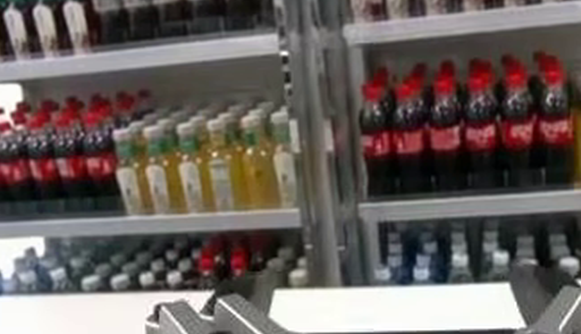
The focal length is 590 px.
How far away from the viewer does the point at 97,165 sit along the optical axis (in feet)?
4.54

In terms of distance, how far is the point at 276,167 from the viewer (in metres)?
1.26

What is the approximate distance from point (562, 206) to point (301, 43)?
583 millimetres

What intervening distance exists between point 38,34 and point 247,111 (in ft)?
1.58

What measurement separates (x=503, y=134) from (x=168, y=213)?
0.73m

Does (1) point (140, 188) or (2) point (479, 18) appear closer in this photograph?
(2) point (479, 18)

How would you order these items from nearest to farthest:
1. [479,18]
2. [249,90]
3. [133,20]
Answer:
[479,18]
[133,20]
[249,90]

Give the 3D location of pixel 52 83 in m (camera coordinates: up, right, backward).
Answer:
(0.234, -0.649, -1.749)

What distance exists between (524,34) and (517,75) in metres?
0.31

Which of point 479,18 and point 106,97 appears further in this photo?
point 106,97

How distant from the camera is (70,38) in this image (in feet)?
4.55

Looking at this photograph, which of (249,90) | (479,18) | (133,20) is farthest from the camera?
(249,90)

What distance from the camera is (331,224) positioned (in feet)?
3.77

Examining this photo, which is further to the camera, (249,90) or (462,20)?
(249,90)

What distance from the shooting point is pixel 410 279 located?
1.25 metres

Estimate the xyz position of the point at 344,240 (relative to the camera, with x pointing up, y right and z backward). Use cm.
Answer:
(-14.6, 11.0, -118.6)

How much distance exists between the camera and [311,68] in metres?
1.08

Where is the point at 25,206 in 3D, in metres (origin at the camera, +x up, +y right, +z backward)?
(-0.090, -0.602, -1.474)

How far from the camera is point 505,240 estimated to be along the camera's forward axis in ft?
4.22

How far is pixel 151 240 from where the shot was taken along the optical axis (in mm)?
1632

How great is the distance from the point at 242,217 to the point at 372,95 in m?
0.37

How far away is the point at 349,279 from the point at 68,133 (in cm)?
71.3

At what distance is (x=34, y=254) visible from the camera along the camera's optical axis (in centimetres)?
172.6
